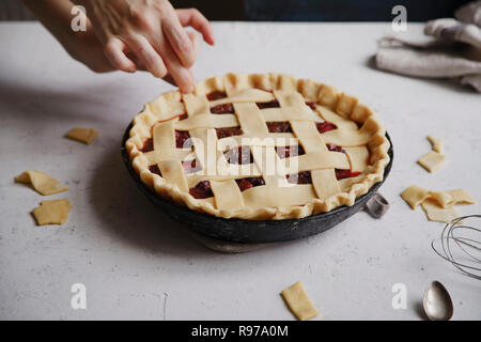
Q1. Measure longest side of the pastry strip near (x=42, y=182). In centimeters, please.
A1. Approximately 5.1 centimeters

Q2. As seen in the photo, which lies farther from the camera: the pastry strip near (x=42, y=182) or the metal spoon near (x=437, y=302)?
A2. The pastry strip

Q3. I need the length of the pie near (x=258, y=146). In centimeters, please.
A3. Approximately 25.1 centimeters

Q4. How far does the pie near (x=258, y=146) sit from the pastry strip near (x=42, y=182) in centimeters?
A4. Approximately 21.4 centimeters

